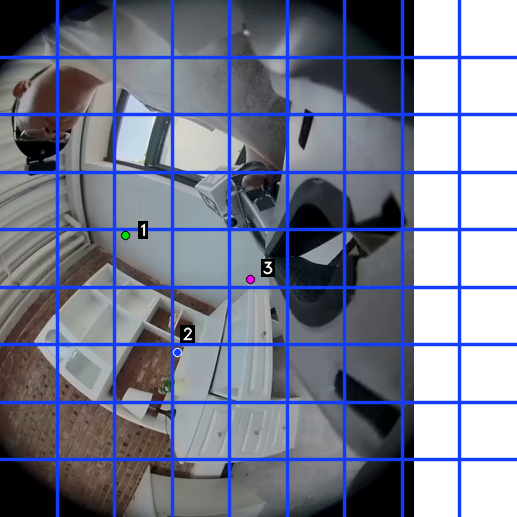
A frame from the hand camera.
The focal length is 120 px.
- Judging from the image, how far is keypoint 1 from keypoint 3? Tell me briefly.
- Looks like 1.415 m.
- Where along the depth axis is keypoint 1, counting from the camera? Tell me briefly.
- It's 1.211 m away.
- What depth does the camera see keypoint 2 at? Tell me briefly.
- The camera is 1.009 m from keypoint 2.
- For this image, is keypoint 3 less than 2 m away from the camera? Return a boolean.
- true
